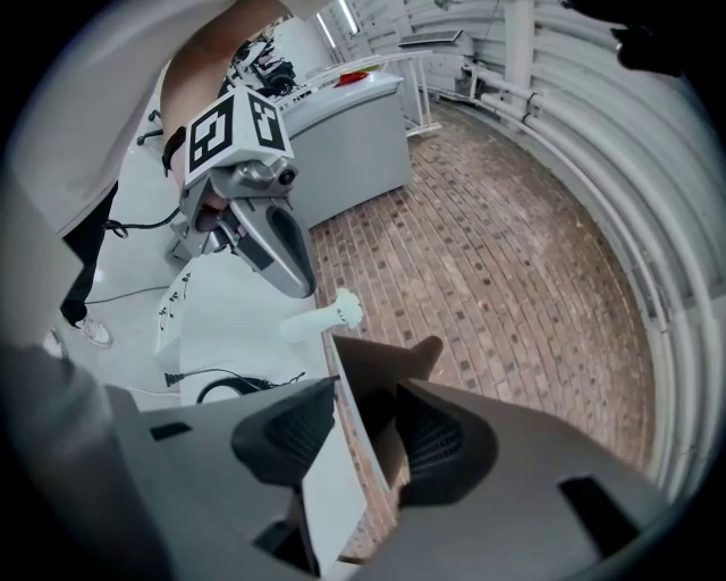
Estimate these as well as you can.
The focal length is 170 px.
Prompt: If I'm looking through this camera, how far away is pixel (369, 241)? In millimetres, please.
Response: approx. 906 mm

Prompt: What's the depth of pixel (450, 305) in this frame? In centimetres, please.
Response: approx. 68.1 cm

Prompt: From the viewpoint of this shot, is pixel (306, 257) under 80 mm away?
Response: no

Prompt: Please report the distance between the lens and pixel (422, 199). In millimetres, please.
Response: approx. 880 mm

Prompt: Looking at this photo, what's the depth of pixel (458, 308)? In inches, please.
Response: approx. 26.3 in

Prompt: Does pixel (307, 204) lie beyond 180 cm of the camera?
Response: no

